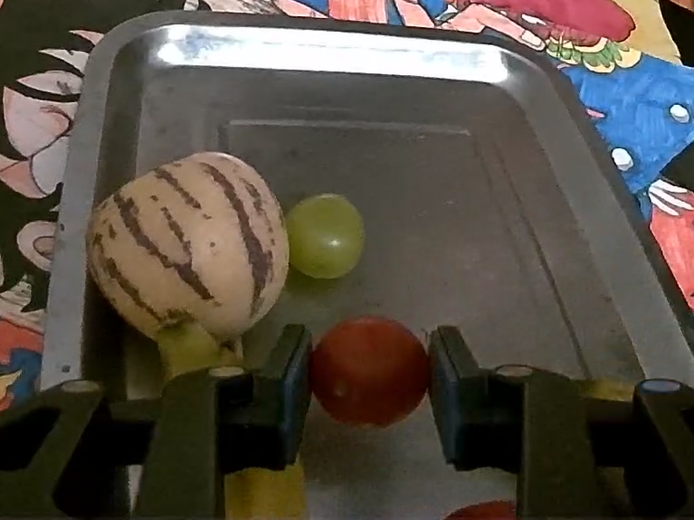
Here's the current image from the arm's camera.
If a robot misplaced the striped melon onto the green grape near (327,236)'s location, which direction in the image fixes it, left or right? left
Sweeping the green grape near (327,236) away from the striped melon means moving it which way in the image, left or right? right
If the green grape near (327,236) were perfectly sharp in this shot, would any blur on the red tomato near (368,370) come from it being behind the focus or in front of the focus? in front of the focus
